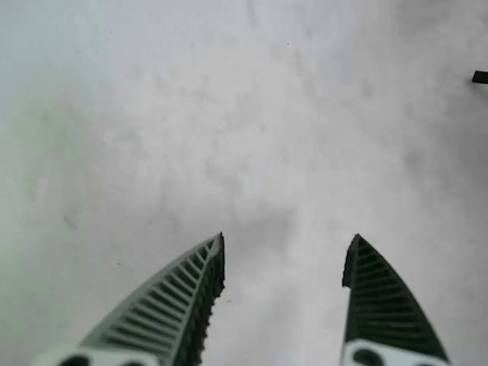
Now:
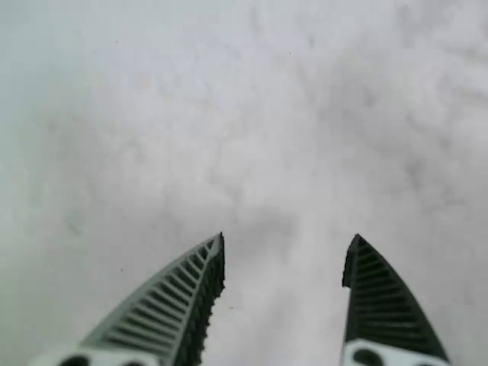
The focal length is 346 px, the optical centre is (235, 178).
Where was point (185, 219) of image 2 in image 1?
[183, 213]
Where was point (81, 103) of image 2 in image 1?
[77, 97]
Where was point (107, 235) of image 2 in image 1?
[105, 230]
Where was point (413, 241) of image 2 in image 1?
[412, 234]
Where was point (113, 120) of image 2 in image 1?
[110, 114]
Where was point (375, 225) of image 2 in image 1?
[374, 218]
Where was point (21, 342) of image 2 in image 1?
[19, 338]
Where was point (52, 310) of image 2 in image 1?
[50, 306]
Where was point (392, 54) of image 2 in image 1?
[391, 46]
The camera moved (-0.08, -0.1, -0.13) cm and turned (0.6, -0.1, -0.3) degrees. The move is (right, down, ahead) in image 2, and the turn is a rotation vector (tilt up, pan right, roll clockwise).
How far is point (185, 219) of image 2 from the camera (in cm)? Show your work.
In image 1: (183, 213)
Lens distortion: small
Without the rotation = (183, 213) rotated by (-0.6, 0.1, 0.3) degrees = (183, 216)
Disparity in y = 216 - 219 = -3 px, too small to triangulate
Depth by eye ≈ 15.5 cm
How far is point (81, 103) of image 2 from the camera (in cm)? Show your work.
In image 1: (77, 97)
Lens distortion: small
Without the rotation = (77, 97) rotated by (-0.6, 0.1, 0.3) degrees = (79, 100)
Disparity in y = 100 - 103 = -3 px, too small to triangulate
Depth by eye ≈ 16.5 cm
